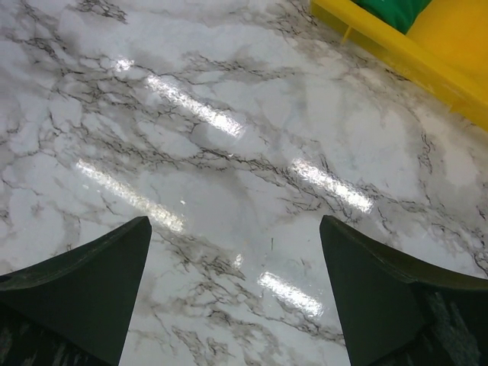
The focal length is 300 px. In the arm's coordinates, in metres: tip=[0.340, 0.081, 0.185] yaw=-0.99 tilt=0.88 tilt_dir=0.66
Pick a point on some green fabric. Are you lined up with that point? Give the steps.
Green fabric: at (397, 13)
Where the gripper would land if it went straight down: (255, 203)
Offset right in the image ≈ 0.124 m
Offset up in the image ≈ 0.161 m
Image right, in the arm's axes = (cos(yaw), sin(yaw)) = (cos(-0.99), sin(-0.99)) = (0.549, -0.836)
Image up, in the arm's axes = (-sin(yaw), cos(yaw)) = (0.836, 0.549)
Move = offset right · image right + offset up · image up = 0.124 · (0.549, -0.836) + 0.161 · (0.836, 0.549) = (0.203, -0.015) m
New position = tip + move = (0.340, 0.081) + (0.203, -0.015) = (0.543, 0.066) m
Length of the move = √(0.203² + (-0.015)²) = 0.204 m
Lined up (within 0.02 m)? 0.204 ≥ 0.02, so no
